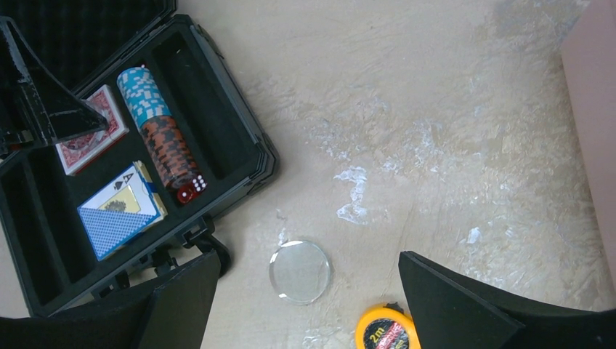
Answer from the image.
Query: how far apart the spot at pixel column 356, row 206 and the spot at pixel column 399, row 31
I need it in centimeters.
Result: 18.7 centimeters
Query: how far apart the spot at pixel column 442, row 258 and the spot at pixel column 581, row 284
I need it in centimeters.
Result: 11.1 centimeters
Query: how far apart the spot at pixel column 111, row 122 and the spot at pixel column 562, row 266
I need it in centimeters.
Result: 46.2 centimeters
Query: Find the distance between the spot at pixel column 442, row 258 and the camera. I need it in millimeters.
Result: 294 millimeters
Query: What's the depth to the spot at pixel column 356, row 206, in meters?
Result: 0.320 meters
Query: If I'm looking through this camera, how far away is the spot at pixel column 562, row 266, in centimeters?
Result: 26.8 centimeters
